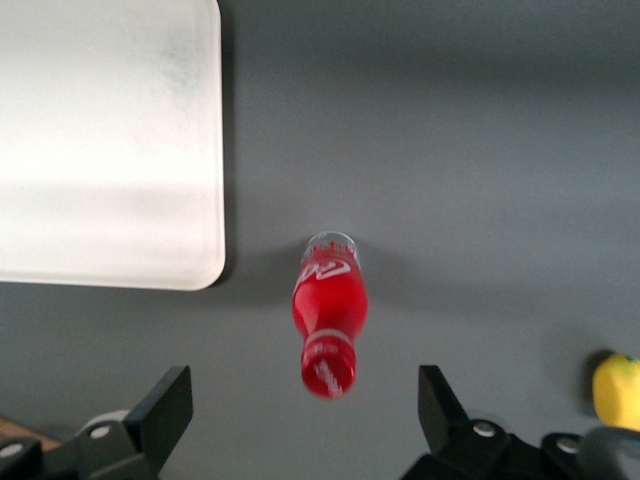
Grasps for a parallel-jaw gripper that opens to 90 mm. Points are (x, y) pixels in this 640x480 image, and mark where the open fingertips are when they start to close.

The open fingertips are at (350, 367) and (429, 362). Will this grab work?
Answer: No

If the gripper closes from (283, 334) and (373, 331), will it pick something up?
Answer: Yes

